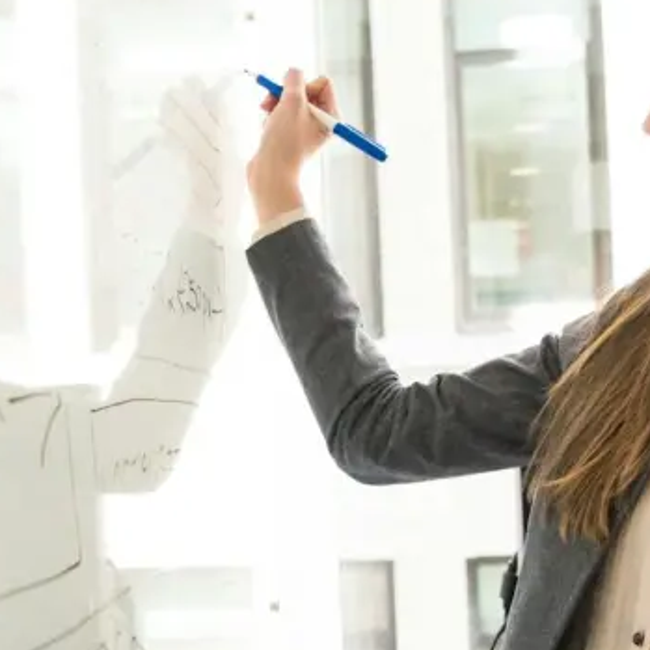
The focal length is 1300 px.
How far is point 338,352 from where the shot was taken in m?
1.17

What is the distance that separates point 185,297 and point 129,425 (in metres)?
0.21

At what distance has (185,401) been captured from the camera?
3.44 ft

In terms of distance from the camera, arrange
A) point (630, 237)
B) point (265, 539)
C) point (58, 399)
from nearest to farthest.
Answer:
point (58, 399) → point (265, 539) → point (630, 237)

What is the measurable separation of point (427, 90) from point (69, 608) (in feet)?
5.12

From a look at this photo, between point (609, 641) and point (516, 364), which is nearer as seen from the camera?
point (609, 641)

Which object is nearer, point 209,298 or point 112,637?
point 112,637

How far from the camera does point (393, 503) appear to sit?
7.12 ft

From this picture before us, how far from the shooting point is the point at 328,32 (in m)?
2.21

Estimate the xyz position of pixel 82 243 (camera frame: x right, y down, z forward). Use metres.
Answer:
(-0.15, -0.05, 0.80)

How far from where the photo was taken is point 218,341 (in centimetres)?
120

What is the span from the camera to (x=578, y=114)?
7.13ft

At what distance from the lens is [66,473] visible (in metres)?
0.75

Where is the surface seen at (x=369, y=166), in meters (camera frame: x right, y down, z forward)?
(0.07, -0.26, 2.21)

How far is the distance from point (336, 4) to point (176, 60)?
47.3 inches

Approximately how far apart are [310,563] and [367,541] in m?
0.26

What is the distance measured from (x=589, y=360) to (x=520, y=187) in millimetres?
1079

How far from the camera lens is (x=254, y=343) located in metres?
1.46

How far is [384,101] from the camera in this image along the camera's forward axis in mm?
2180

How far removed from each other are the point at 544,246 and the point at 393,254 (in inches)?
9.8

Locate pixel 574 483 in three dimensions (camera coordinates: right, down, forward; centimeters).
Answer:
(20, 13, 105)

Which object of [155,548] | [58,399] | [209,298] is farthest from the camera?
[209,298]

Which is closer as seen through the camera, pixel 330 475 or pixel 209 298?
pixel 209 298
